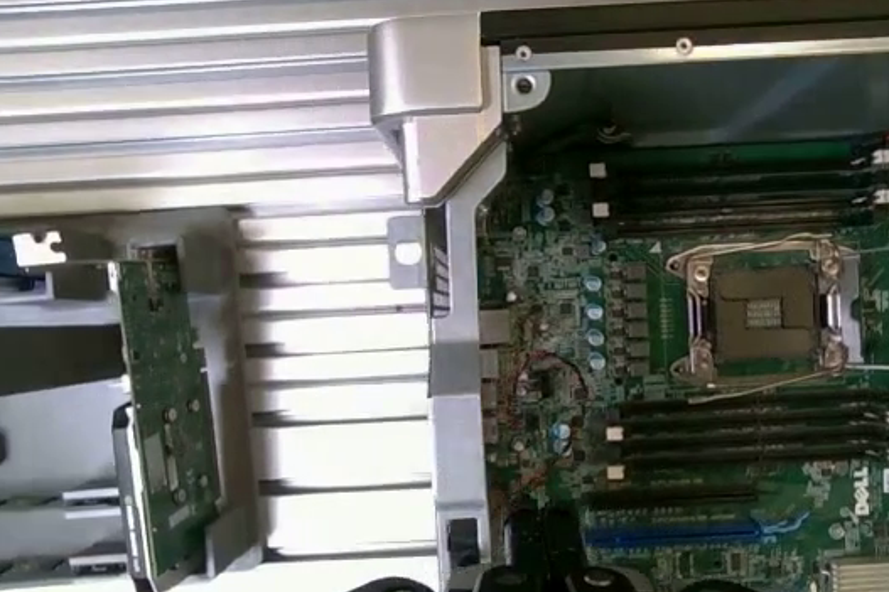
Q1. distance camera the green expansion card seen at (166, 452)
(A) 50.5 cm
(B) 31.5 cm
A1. (B) 31.5 cm

